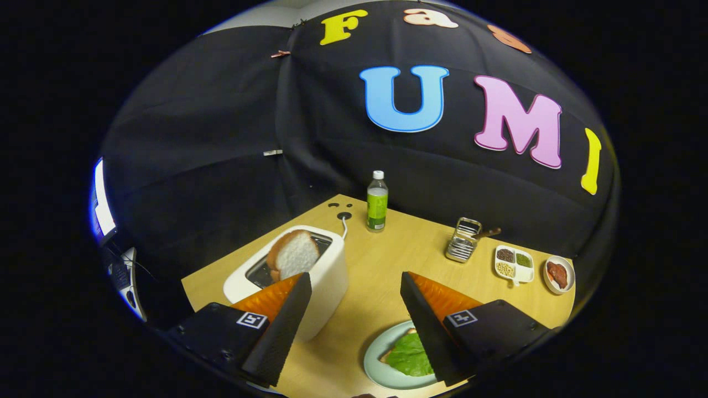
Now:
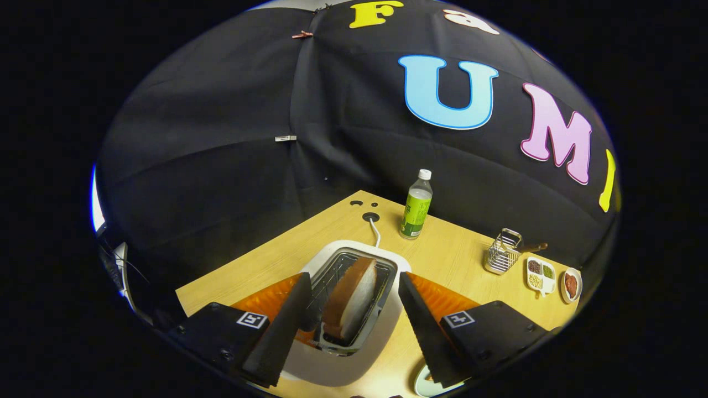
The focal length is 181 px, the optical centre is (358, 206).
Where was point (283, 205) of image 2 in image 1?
[274, 211]
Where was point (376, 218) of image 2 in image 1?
[349, 216]
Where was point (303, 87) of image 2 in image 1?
[283, 106]
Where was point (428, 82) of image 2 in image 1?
[384, 91]
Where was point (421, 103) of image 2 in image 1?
[380, 112]
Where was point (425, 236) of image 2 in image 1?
[389, 229]
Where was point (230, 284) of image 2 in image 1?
[227, 270]
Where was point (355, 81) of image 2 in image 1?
[326, 98]
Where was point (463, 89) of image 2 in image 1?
[415, 94]
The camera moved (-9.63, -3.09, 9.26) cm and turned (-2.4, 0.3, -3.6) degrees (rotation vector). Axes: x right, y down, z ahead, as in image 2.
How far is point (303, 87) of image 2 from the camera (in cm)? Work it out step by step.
Same point in image 1: (283, 106)
Lens distortion: too large to triangulate
Estimated depth ≈ 57.7 cm
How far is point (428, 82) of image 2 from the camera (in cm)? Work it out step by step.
Same point in image 1: (384, 91)
Lens distortion: too large to triangulate
Estimated depth ≈ 40.6 cm
